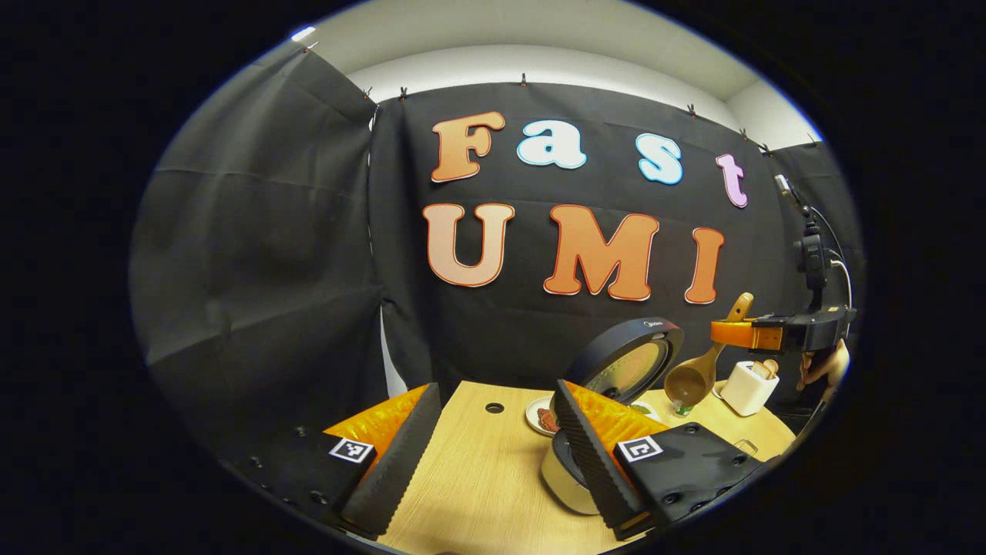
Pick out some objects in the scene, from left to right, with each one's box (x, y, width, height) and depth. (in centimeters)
black curtain: [369, 83, 428, 316]; 85.2 cm
brown letter: [423, 204, 92, 83]; 84.3 cm
brown letter: [431, 112, 74, 71]; 77.3 cm
blue letter: [517, 120, 70, 49]; 70.8 cm
brown letter: [544, 205, 115, 96]; 73.9 cm
blue letter: [636, 133, 46, 52]; 63.3 cm

